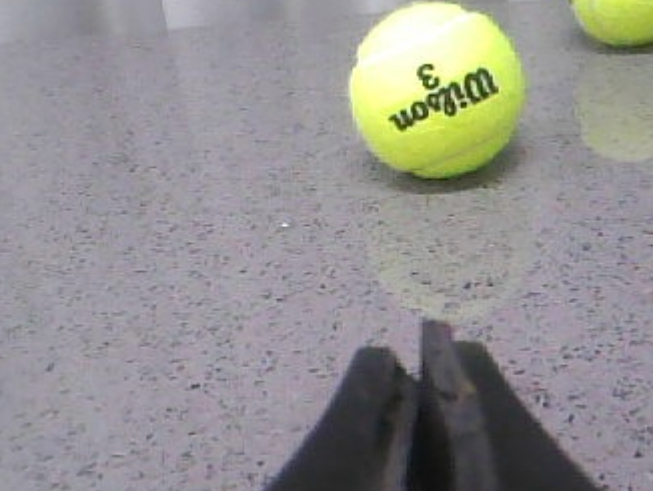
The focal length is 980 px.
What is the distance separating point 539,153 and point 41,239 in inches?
7.93

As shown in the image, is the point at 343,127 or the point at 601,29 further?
the point at 601,29

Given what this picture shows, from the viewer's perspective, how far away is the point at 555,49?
53.0 cm

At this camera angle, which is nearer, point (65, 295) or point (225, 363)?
point (225, 363)

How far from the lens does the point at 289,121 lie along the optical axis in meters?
0.481

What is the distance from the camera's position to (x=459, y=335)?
286 mm

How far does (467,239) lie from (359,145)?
0.111 metres

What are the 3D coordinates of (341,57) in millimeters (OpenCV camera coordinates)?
(9, -111, 573)

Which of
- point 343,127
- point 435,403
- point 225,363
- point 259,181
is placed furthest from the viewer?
point 343,127

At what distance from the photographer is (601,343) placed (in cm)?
27.2

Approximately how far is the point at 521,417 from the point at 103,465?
0.183 metres

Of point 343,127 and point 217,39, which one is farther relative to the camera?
point 217,39

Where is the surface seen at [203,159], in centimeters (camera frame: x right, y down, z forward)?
(-5.5, -3.9, 44.8)

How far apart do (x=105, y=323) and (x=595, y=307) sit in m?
0.155

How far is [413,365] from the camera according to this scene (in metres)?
0.276

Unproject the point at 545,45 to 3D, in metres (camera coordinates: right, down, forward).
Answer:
(0.124, -0.113, 0.542)

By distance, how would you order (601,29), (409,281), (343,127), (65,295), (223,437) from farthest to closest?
(601,29), (343,127), (65,295), (409,281), (223,437)

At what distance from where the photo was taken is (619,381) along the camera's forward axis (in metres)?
0.255

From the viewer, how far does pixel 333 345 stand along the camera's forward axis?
29.2 cm

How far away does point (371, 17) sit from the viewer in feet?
2.128

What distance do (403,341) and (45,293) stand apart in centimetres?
13.4

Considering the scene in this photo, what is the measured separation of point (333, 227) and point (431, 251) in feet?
0.145

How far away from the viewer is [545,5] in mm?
621
